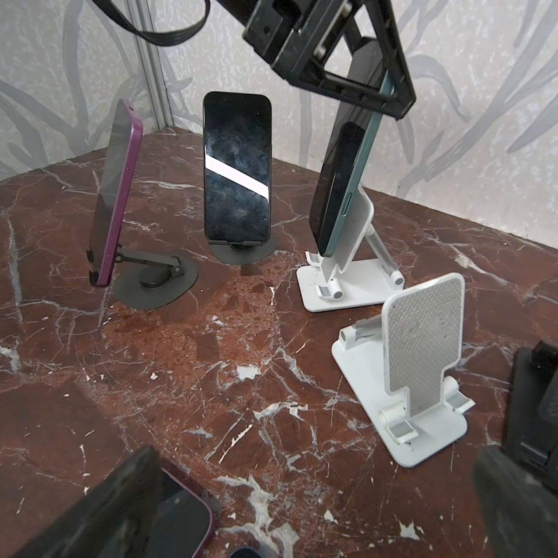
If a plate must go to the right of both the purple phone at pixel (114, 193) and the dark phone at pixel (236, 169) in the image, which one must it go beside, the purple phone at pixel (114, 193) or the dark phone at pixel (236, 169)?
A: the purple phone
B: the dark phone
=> B
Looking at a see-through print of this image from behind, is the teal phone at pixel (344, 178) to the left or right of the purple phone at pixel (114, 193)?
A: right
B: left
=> B
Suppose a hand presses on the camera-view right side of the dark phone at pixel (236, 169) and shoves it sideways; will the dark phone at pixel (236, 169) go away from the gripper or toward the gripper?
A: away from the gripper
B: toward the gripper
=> A
